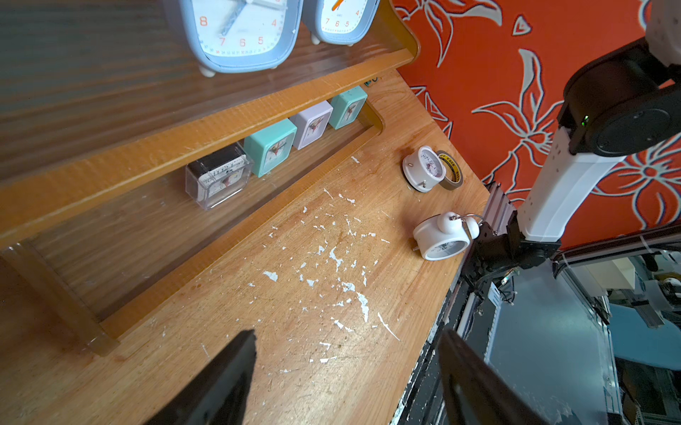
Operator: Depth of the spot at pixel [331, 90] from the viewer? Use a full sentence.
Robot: The spot at pixel [331, 90] is at a depth of 9.6 in.
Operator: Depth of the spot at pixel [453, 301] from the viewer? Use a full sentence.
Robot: The spot at pixel [453, 301] is at a depth of 17.6 in.
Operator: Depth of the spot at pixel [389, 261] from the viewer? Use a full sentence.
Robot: The spot at pixel [389, 261] is at a depth of 15.8 in.
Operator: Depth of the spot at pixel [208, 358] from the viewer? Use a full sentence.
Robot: The spot at pixel [208, 358] is at a depth of 9.2 in.
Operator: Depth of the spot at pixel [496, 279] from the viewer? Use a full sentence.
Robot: The spot at pixel [496, 279] is at a depth of 21.2 in.
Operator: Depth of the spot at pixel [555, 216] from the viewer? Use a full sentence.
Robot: The spot at pixel [555, 216] is at a depth of 14.5 in.
